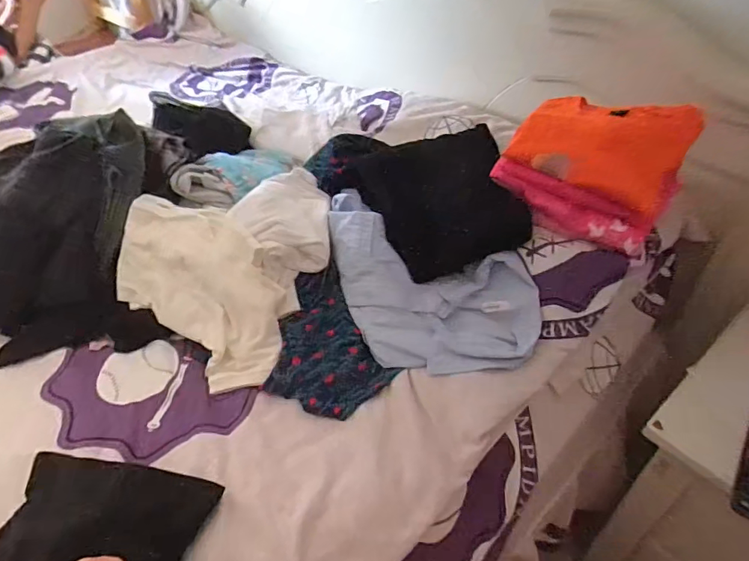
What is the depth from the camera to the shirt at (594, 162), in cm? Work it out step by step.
Edge pixels: (533, 110), (677, 174)
True span across the line of sight ≈ 22.7 cm
Span in pixels = √((677 − 533)² + (174 − 110)²) = 158 px
Focal length ≈ 470 px
Depth = focal length × true span ÷ span in pixels = 470 × 22.7 ÷ 158 = 67.5 cm
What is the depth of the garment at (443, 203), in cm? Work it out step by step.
Edge pixels: (363, 201), (498, 147)
True span across the line of sight ≈ 22.9 cm
Span in pixels = √((498 − 363)² + (201 − 147)²) = 145 px
Depth = focal length × true span ÷ span in pixels = 470 × 22.9 ÷ 145 = 74.2 cm
